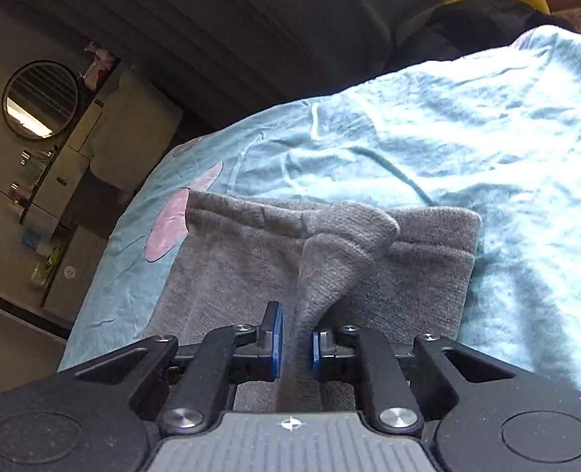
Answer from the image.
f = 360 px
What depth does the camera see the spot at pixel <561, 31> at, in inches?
5.7 in or so.
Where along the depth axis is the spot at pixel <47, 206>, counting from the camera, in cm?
Approximately 127.8 cm.
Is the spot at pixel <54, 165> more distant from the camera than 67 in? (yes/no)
no
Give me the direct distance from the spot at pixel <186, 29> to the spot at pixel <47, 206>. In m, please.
About 0.912 m apart.
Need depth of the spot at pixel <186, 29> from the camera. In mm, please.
Roughly 1139 mm.
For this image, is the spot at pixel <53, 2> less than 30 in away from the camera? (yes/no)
no
